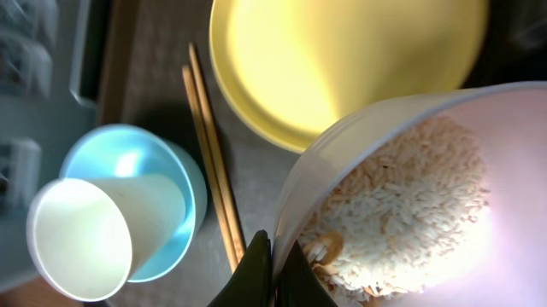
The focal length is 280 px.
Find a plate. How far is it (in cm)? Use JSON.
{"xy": [314, 58], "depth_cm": 21.6}
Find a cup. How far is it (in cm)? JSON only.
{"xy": [103, 221], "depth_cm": 20.7}
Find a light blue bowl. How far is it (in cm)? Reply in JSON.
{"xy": [118, 152], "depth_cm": 24.0}
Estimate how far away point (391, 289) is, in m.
0.129
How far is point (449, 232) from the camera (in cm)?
12.6
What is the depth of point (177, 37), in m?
0.240
